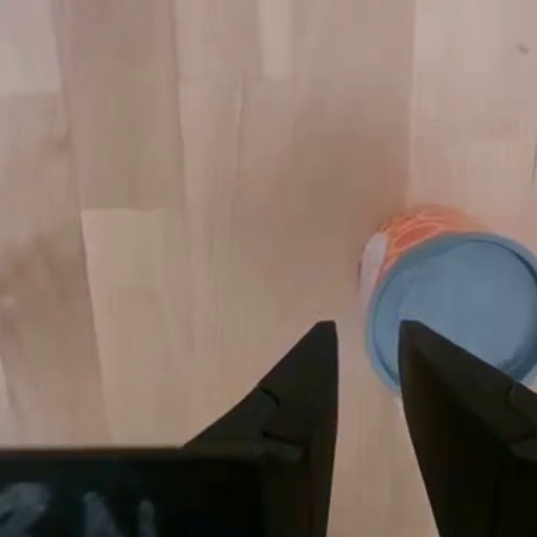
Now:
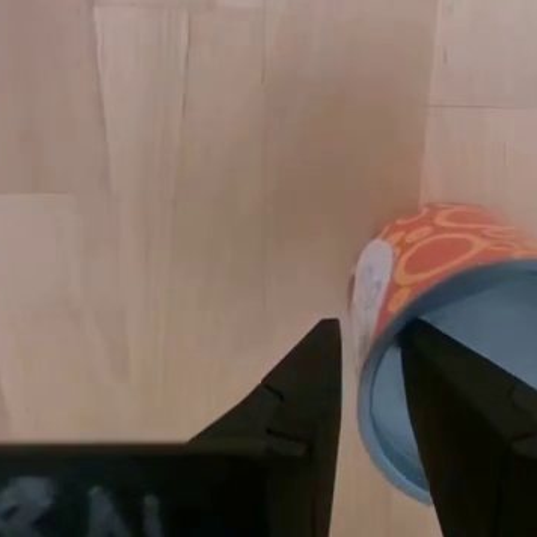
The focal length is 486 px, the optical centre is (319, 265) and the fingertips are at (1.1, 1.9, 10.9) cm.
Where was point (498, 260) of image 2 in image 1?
[452, 233]
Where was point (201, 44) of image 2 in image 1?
[251, 104]
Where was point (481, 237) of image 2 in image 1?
[444, 223]
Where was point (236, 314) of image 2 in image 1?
[273, 295]
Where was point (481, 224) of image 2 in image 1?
[446, 216]
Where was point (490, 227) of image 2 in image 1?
[452, 218]
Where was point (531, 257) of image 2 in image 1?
[474, 231]
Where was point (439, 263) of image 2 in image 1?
[414, 239]
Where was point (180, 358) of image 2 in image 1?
[232, 331]
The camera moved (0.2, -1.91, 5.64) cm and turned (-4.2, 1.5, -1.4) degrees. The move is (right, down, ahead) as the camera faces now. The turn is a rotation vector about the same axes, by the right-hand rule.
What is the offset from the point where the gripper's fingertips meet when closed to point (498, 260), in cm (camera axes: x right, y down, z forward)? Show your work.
In image 1: (452, 233)
Lens distortion: small
Corrected for the turn = (452, 233) rotated by (4.2, -1.5, 1.4) degrees = (441, 200)
Parallax in y = 200 − 260 = -60 px
Pixels from centre = 200 − 265 = -65 px
Depth = (focal length × move down − pixels from centre × move ahead) ÷ parallax = (486 × (-1.91) − (-65) × 5.64) ÷ (-60) = (-928.26 − (-366.6)) ÷ (-60) = -561.66 ÷ (-60) = 9.4 cm
Right of the camera = (x − centre x) × depth ÷ focal length = (498 − 319) × 9.4 ÷ 486 = 3.5 cm
Down from the camera = (y − centre y) × depth ÷ focal length = (260 − 265) × 9.4 ÷ 486 = -0.1 cm
Offset = (right, down, depth) − fingertips = (3.5, -0.1, 9.4) − (1.1, 1.9, 10.9) = (2.4, -2.0, -1.5) cm
Between the fingers? no
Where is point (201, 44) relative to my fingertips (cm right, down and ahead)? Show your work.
In image 1: (251, 104)
Lens distortion: small
Corrected for the turn = (251, 104) rotated by (4.2, -1.5, 1.4) degrees = (240, 61)
Parallax in x = 240 − 201 = 39 px
Pixels from centre = 240 − 319 = -79 px
Depth = (focal length × move right − pixels from centre × move ahead) ÷ parallax = (486 × 0.2 − (-79) × 5.64) ÷ 39 = (97.2 − (-445.56)) ÷ 39 = 542.76 ÷ 39 = 13.9 cm
Right of the camera = (x − centre x) × depth ÷ focal length = (201 − 319) × 13.9 ÷ 486 = -3.4 cm
Down from the camera = (y − centre y) × depth ÷ focal length = (44 − 265) × 13.9 ÷ 486 = -6.3 cm
Offset = (right, down, depth) − fingertips = (-3.4, -6.3, 13.9) − (1.1, 1.9, 10.9) = (-4.5, -8.2, 3.0) cm
Between the fingers? no
